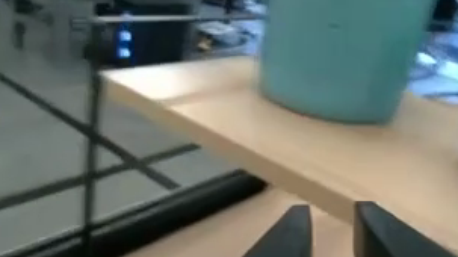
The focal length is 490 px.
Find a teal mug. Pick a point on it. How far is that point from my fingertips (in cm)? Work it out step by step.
Where the fingertips would meet: at (329, 226), depth: about 11.0 cm
Teal mug: at (343, 30), depth: about 27.3 cm
Forward = object depth - fingertip depth = 27.3 - 11.0 = 16.3 cm
Right of the fingertips: about 2.3 cm
Down from the fingertips: about -8.0 cm
Distance = sqrt(forward^2 + right^2 + down^2) = sqrt(16.3^2 + 2.3^2 + (-8.0)^2) = 18.3 cm
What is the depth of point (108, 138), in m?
2.50
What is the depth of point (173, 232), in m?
0.41
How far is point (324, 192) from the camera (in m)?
0.22
